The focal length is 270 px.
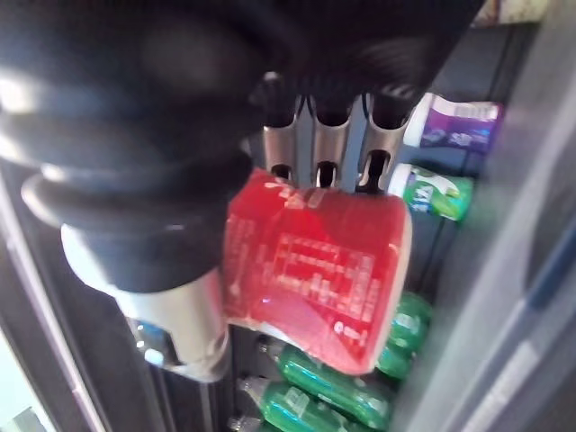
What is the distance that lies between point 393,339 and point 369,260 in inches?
11.78

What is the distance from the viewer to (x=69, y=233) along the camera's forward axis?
52 mm

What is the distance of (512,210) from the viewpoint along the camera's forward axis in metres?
0.156

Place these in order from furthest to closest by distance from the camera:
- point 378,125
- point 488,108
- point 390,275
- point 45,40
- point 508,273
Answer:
point 488,108 → point 508,273 → point 378,125 → point 390,275 → point 45,40

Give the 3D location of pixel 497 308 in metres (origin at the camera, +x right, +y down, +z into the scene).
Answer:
(0.104, 0.039, 0.133)

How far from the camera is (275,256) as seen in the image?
0.290ft

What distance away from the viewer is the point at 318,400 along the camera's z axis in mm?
440

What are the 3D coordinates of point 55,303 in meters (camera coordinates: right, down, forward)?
(-0.256, 0.087, 0.311)

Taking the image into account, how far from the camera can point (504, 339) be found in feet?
0.369

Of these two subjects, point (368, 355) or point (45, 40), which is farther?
point (368, 355)

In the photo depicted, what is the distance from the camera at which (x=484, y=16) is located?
0.902ft

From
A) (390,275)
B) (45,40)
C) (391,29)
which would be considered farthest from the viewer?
(390,275)

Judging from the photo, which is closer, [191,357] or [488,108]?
[191,357]

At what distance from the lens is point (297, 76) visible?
0.068 metres

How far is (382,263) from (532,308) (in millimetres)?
66

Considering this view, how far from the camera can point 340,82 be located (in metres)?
0.073

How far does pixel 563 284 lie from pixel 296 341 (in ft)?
0.272

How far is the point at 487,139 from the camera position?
298mm

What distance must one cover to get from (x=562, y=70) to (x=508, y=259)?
0.107 m

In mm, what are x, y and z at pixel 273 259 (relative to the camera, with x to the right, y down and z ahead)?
(-3, 11, 88)

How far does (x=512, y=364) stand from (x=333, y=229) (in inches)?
3.39

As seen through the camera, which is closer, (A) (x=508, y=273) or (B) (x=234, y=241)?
(B) (x=234, y=241)
